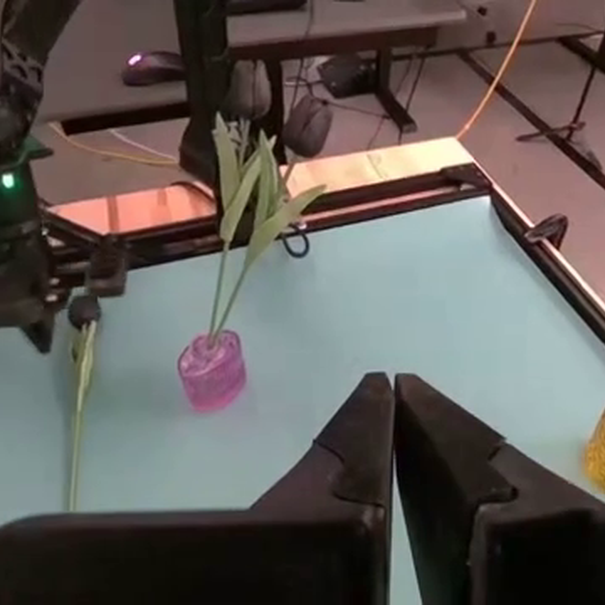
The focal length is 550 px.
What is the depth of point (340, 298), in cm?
68.6
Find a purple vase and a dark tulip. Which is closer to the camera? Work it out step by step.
Purple vase: pixel (210, 362), depth ≈ 53.7 cm
Dark tulip: pixel (247, 103), depth ≈ 61.3 cm
Compare the depths: 53.7 < 61.3
Closer: purple vase
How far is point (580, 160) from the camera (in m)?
2.529
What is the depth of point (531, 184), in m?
2.392
